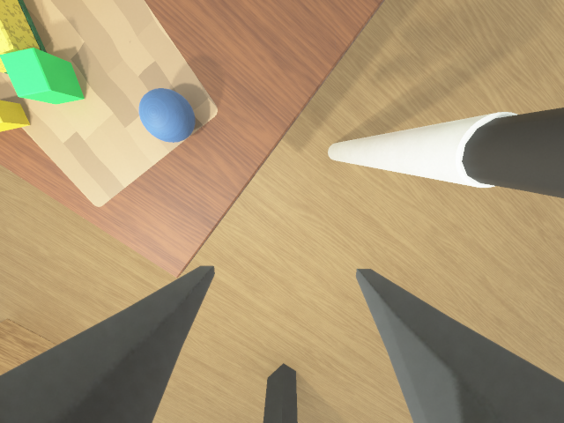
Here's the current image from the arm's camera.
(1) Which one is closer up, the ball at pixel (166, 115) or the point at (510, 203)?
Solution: The ball at pixel (166, 115).
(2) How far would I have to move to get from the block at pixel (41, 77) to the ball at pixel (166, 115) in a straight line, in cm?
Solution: About 14.8 centimeters.
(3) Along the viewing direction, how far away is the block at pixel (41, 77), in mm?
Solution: About 225 millimeters.
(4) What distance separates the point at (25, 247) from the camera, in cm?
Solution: About 132.4 centimeters.
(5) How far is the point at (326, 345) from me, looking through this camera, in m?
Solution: About 1.469 meters.
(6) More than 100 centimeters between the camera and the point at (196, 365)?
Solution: Yep.
